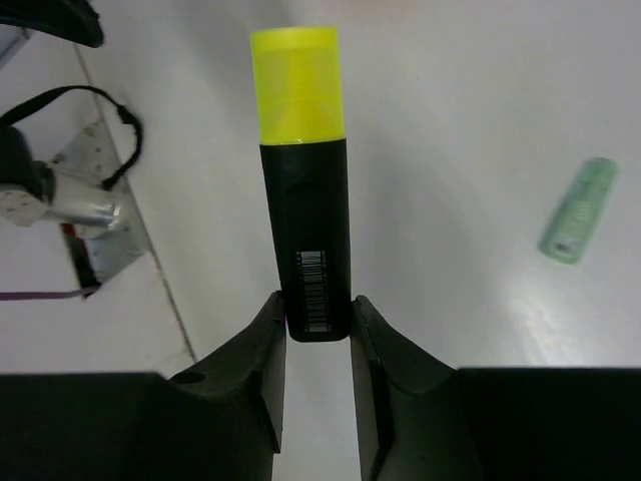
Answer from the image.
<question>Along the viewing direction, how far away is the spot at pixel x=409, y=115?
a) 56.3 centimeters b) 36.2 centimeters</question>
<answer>b</answer>
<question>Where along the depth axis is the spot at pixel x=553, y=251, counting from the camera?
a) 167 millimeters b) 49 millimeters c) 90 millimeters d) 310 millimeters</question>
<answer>d</answer>
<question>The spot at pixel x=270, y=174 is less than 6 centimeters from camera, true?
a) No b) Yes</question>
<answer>a</answer>
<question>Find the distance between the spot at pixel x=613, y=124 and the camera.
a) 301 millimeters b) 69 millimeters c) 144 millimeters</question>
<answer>a</answer>
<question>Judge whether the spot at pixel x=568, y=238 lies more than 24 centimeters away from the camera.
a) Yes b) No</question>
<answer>a</answer>
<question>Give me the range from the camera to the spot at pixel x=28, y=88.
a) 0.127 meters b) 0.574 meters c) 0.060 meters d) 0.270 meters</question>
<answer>b</answer>
